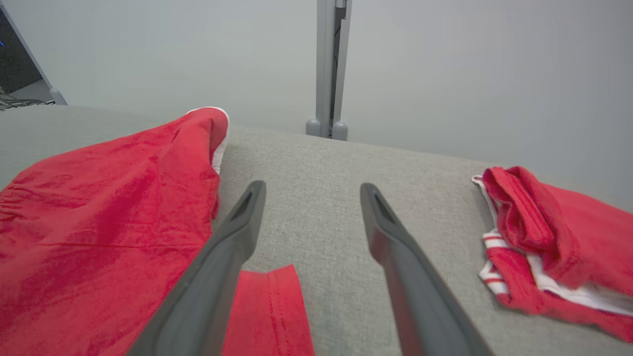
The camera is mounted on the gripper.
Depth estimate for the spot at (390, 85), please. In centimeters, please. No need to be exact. 53 centimeters
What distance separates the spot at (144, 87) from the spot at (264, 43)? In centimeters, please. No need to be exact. 43 centimeters
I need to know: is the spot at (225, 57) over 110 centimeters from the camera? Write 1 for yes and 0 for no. 0
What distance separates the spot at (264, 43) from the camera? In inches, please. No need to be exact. 21 inches
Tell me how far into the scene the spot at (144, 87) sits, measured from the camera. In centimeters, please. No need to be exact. 71 centimeters
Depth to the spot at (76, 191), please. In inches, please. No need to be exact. 8 inches
